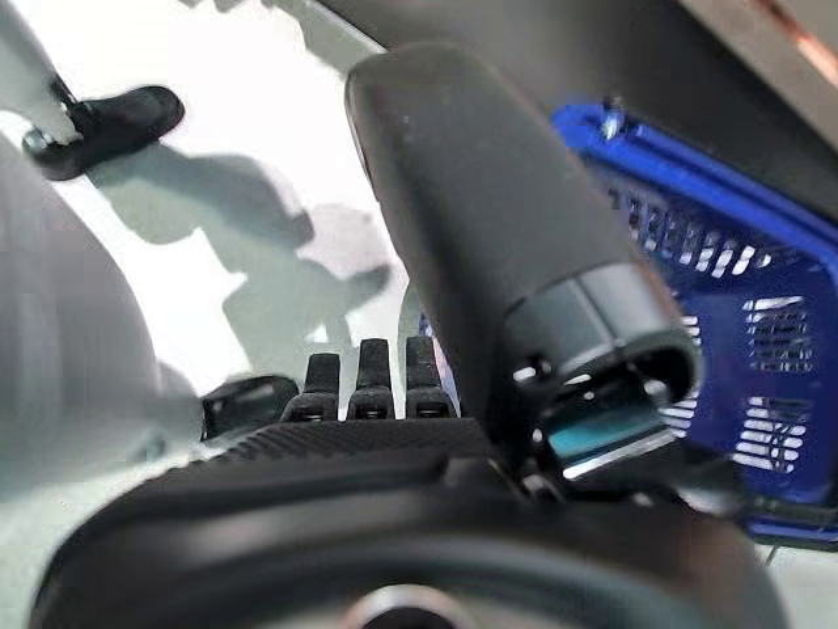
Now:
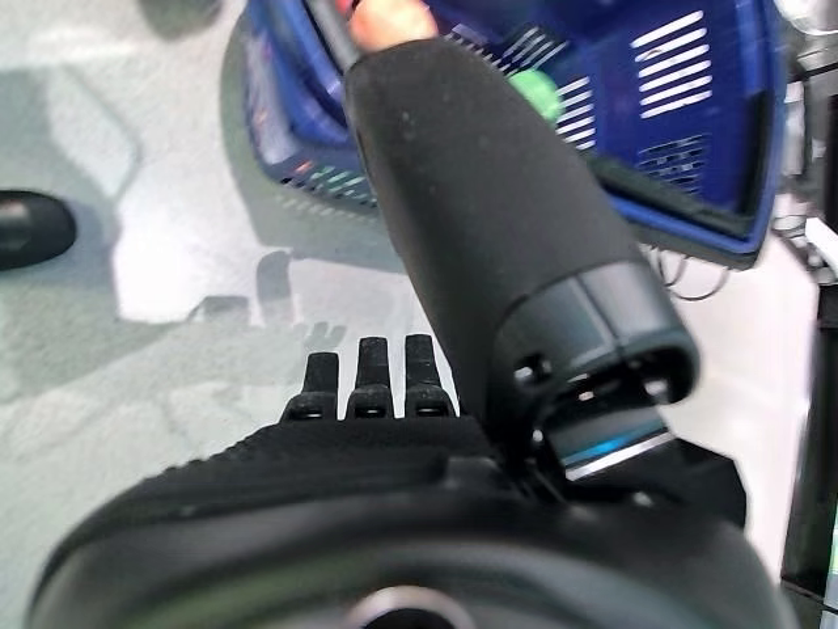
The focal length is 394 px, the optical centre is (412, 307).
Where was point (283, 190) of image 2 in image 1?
hidden
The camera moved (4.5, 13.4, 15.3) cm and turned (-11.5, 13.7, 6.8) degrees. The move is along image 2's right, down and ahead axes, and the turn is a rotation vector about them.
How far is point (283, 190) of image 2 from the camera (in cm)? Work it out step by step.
Same point in image 1: hidden, so can't triangulate
Estimated depth ≈ 47.2 cm
